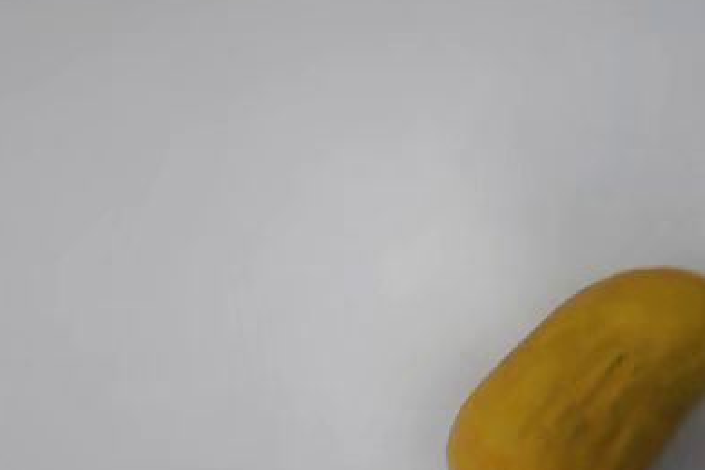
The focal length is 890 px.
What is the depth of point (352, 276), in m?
0.343
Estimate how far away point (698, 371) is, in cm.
28.6
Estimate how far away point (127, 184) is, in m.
0.350
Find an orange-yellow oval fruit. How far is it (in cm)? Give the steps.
Position in the image: (600, 392)
Opposite edges: (534, 331), (658, 455)
Size in the image = √((658 − 534)² + (455 − 331)²) = 175 px
True size ≈ 5.7 cm
Distance = focal length × true size ÷ size in the image = 890 × 5.7 ÷ 175 = 29.0 cm
